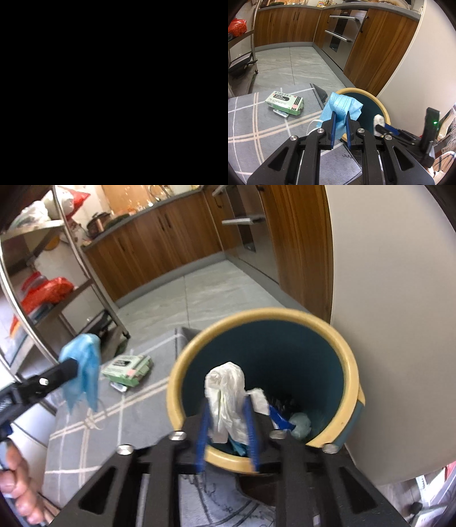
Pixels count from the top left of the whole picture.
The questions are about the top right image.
* **nearer the camera, the crumpled blue face mask at pixel (342, 102) or the green medicine box at pixel (284, 103):** crumpled blue face mask
* **the oven at pixel (340, 35)-the blister strip at pixel (280, 113) closer to camera:** blister strip
* **the point at (345, 104) depth from viewpoint (inches):** 4.9
* **the point at (344, 132) depth (inches):** 5.1
* **the point at (303, 130) camera distance (inches):** 9.0
* **dist the blister strip at pixel (280, 113) to the point at (361, 138) (inches):** 10.3
* **the point at (387, 139) camera depth (inches):** 2.5
